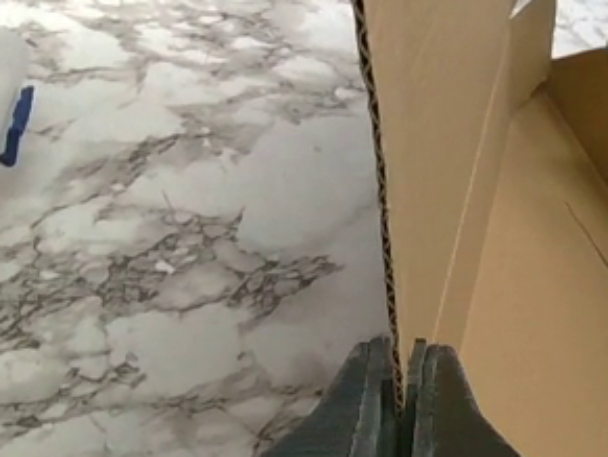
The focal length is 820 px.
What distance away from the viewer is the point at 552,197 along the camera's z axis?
41.4 cm

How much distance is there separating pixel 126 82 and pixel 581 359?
0.27 m

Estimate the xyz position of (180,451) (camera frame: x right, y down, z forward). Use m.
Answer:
(-0.048, 0.089, 0.334)

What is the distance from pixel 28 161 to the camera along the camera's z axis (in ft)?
1.29

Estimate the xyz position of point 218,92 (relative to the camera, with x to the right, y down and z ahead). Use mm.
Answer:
(-45, -75, 473)

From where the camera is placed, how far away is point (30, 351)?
0.34 meters

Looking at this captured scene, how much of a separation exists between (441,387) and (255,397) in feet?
0.83

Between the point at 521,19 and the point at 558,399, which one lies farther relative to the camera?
the point at 521,19

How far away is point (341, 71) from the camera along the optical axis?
1.744 ft

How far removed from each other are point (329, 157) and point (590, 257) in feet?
0.52

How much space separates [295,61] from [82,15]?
12.3cm

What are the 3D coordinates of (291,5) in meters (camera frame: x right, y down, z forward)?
(-0.006, -0.147, 0.553)

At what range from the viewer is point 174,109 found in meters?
0.45

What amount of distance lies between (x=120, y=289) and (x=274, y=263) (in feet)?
0.25

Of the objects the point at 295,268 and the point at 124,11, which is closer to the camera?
the point at 295,268

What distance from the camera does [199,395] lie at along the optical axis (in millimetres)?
352

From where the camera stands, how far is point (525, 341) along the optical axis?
1.126 ft

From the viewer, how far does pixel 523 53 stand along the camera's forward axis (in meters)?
0.41

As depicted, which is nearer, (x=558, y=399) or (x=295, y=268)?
(x=558, y=399)

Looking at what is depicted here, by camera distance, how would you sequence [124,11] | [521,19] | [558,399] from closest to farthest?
[558,399] → [521,19] → [124,11]

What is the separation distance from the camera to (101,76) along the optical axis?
447 mm

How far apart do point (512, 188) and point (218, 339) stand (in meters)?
0.15

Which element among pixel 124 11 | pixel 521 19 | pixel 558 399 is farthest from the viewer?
pixel 124 11
